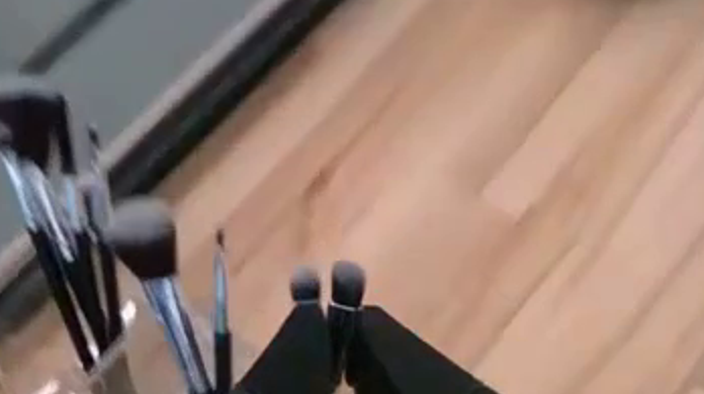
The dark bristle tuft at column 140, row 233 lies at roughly 0.22 m from the camera.
